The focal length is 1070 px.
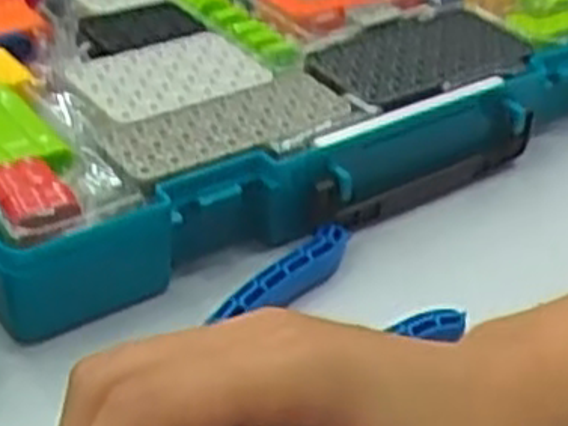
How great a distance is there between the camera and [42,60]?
17.69 inches

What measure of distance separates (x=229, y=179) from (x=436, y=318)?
0.293 feet

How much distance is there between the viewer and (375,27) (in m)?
0.499

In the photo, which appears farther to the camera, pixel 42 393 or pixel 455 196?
pixel 455 196

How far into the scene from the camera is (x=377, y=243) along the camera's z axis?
43.1cm

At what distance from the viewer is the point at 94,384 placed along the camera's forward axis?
269 millimetres

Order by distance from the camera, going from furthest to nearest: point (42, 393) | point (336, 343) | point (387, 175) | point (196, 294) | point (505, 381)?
point (387, 175) → point (196, 294) → point (42, 393) → point (505, 381) → point (336, 343)

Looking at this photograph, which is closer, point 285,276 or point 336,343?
point 336,343

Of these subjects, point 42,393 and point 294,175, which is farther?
point 294,175

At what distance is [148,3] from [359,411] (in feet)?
0.931

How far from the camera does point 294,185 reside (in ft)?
1.328

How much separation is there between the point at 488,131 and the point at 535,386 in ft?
0.566

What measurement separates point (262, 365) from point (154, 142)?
0.162m

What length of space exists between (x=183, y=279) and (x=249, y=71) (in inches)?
3.86

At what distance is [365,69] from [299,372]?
231mm

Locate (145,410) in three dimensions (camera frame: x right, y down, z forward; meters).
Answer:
(-0.032, 0.046, 0.249)

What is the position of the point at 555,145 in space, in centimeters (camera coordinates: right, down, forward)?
(12.5, -3.1, 49.5)

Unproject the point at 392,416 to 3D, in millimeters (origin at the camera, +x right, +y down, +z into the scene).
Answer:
(28, 52, 272)

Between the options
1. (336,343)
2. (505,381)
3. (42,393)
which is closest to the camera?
(336,343)

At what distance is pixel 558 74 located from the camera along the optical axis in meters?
0.487

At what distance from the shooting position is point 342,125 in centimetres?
42.2

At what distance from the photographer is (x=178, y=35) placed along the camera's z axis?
0.467 m

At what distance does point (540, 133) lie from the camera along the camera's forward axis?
1.638ft
